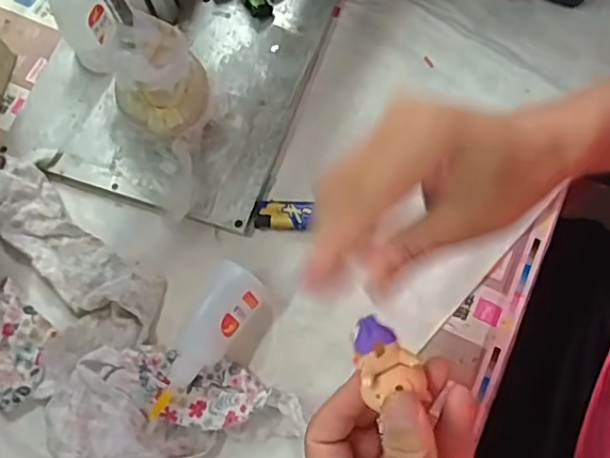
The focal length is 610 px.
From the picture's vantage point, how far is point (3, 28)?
1.656 ft

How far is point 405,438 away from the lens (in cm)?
26.9

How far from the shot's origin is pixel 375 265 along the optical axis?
25.6 cm

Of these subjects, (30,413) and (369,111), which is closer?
(30,413)

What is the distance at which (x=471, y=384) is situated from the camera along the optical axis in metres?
0.39

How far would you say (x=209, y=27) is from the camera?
18.68 inches

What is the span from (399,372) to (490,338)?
0.14 metres

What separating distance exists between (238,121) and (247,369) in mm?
175

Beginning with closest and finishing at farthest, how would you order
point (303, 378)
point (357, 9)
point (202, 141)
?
point (303, 378), point (202, 141), point (357, 9)

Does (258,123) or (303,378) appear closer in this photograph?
(303,378)

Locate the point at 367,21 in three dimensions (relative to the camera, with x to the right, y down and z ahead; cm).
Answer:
(5.0, -16.5, 47.6)

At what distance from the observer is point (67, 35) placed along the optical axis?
1.493ft

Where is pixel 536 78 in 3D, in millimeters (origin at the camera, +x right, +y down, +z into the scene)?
(170, -110, 440)

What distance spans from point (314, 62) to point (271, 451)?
276 mm

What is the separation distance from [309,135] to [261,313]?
0.14 meters

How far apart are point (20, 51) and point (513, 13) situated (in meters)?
0.40

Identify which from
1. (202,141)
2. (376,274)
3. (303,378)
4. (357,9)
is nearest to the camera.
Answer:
(376,274)

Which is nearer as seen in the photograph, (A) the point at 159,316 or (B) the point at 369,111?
(A) the point at 159,316

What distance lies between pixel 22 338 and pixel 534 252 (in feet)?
1.14

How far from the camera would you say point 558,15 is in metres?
0.46

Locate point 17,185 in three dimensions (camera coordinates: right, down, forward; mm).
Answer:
(-207, -32, 435)

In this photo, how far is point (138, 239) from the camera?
1.401ft

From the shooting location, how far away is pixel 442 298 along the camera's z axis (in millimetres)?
402
